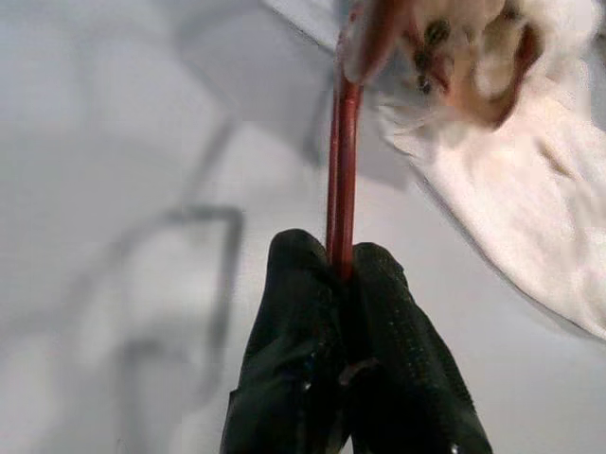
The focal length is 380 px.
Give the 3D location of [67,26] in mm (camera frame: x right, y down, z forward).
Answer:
(-96, -83, 158)

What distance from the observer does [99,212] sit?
138mm

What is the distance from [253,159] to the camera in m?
0.18

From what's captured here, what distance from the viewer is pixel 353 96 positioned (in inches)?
3.10

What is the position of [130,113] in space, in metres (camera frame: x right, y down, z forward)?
(-0.070, -0.047, 0.157)

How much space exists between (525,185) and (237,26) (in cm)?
22.5

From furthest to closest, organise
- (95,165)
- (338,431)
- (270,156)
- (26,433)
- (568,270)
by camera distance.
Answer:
(568,270) → (270,156) → (95,165) → (26,433) → (338,431)

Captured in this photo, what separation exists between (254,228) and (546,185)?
0.25 m

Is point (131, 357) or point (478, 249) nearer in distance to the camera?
point (131, 357)

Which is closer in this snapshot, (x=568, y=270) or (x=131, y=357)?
(x=131, y=357)

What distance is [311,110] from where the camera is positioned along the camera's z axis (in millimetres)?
205

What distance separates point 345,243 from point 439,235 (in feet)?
0.49

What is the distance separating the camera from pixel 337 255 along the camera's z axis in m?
0.08

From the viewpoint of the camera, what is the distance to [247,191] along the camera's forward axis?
17.0cm

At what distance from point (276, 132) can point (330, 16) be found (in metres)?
0.10

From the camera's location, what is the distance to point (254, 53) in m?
0.20

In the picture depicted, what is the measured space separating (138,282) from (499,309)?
0.19 meters

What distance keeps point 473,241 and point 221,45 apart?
17.9cm

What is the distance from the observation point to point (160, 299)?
13.7 cm

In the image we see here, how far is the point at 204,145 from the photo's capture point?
0.17 m

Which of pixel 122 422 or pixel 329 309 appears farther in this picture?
pixel 122 422

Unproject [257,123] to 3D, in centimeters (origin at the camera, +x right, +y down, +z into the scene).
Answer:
(-2.1, -5.0, 18.6)

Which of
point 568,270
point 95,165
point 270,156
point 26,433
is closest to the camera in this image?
point 26,433
